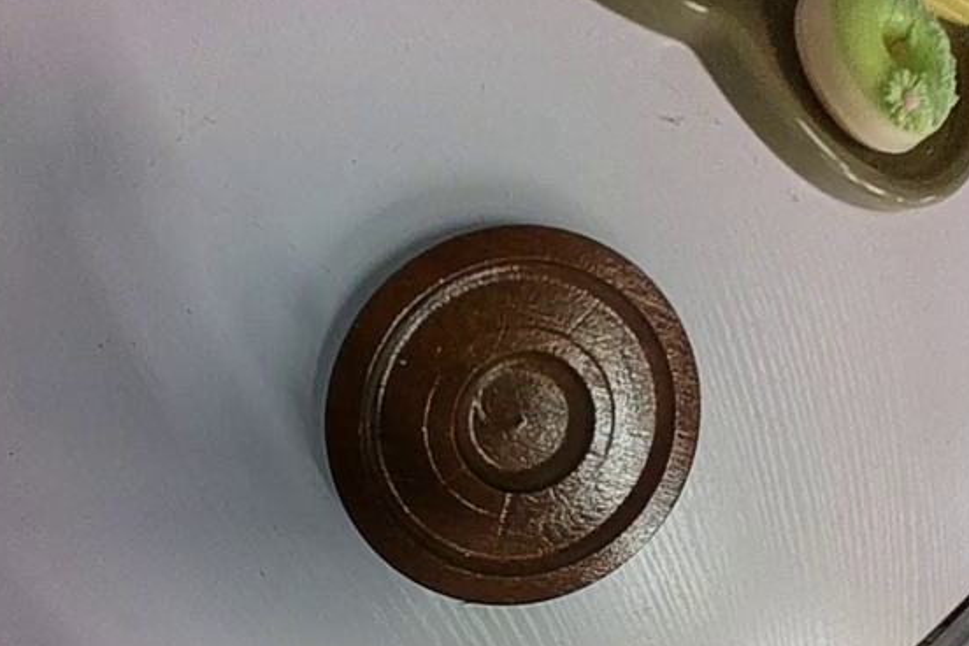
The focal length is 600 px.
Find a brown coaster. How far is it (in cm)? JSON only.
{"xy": [513, 425], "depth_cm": 16.4}
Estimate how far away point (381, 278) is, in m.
0.160
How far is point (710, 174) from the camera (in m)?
0.165
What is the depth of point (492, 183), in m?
0.159
